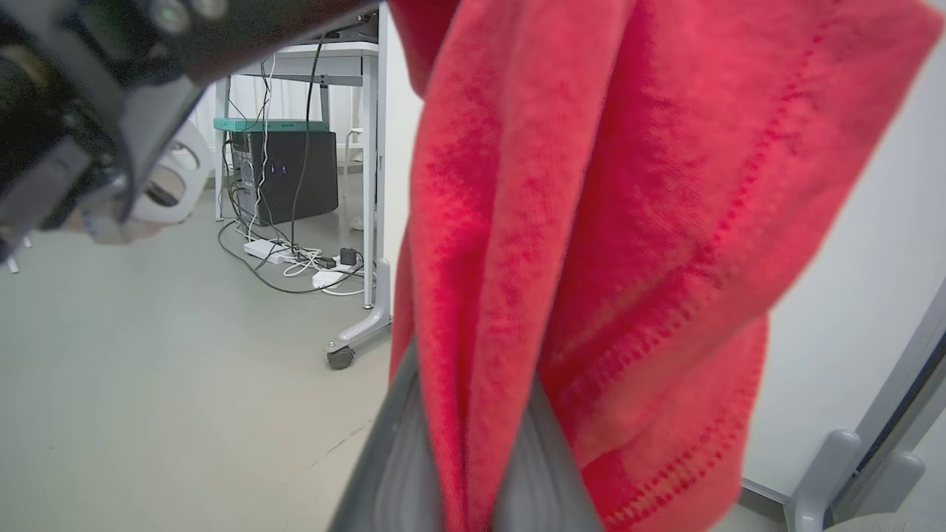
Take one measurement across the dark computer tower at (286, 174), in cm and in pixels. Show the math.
Physical size ≈ 58.2 cm
Edge pixels: (236, 180), (336, 170)
Size in pixels = √((336 - 236)² + (180 - 170)²) = 100 px
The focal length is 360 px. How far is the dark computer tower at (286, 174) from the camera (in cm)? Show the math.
Distance = focal length · physical size / size in pixels = 360 · 58.2 / 100 = 209.5 cm
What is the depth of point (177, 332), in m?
1.004
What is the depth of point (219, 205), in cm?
190.8
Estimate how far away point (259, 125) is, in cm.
165.9
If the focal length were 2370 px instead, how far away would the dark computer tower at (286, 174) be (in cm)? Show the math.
Distance = focal length · physical size / size in pixels = 2370 · 58.2 / 100 = 1379.3 cm
